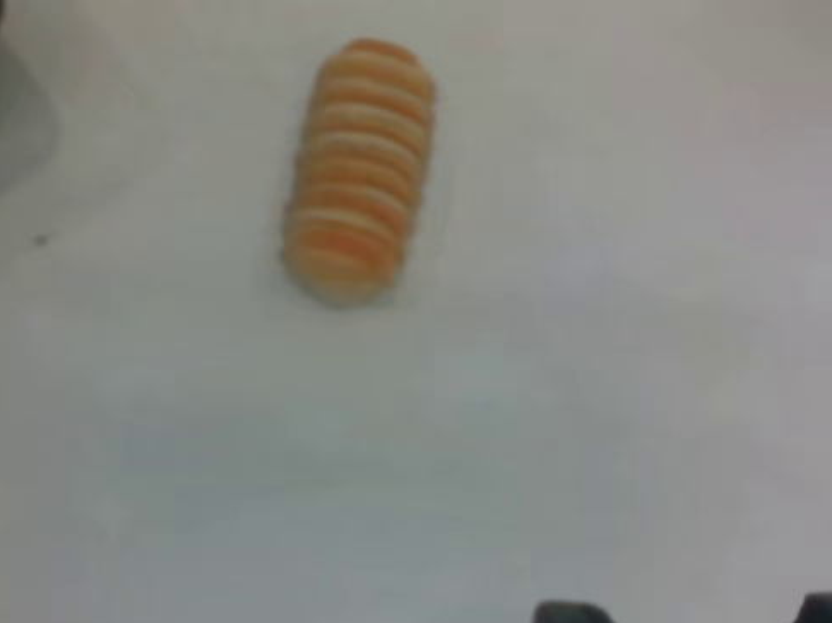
Give me the width of the bread at <360, 166>, please.
(A) 10.5 centimetres
(B) 6.4 centimetres
(B)
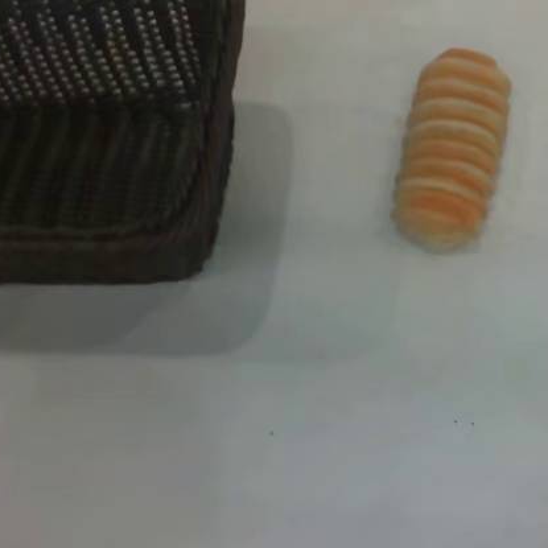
Give me the width of the long bread at <452, 149>, please.
(A) 55.6 centimetres
(B) 27.1 centimetres
(C) 6.4 centimetres
(D) 13.2 centimetres
(C)
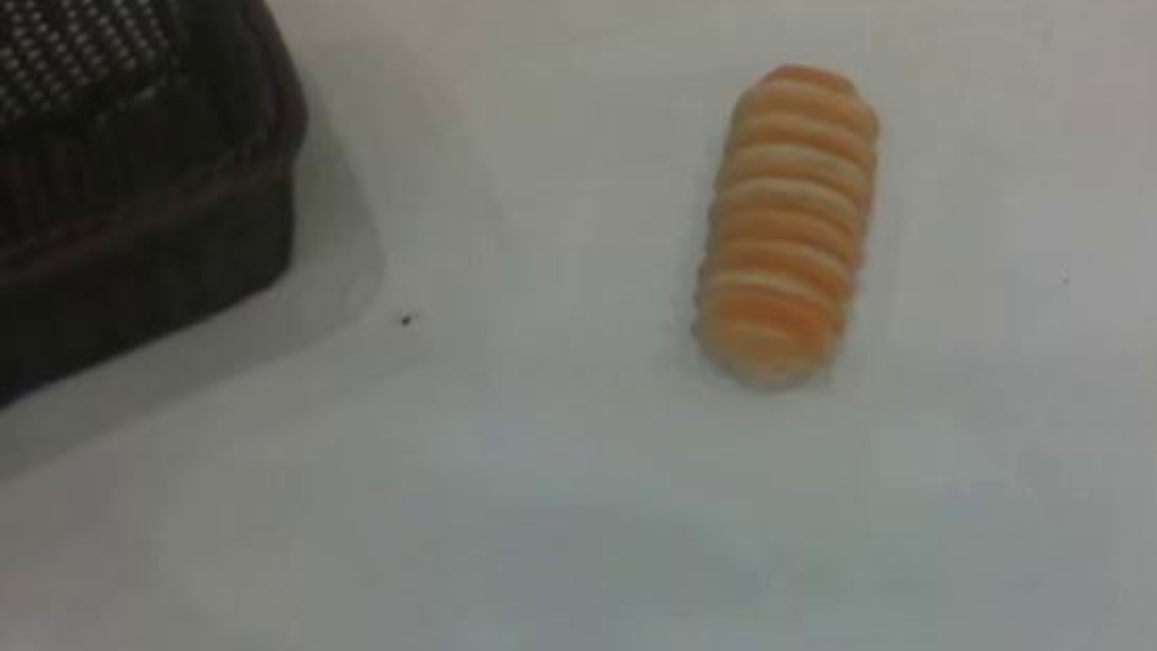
Give me the width of the loaf at <785, 220>, please.
(A) 9.6 centimetres
(B) 14.6 centimetres
(C) 4.1 centimetres
(D) 6.3 centimetres
(D)
